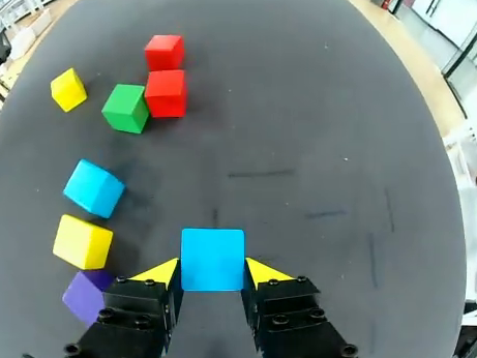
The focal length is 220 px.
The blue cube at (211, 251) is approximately one inch in width.
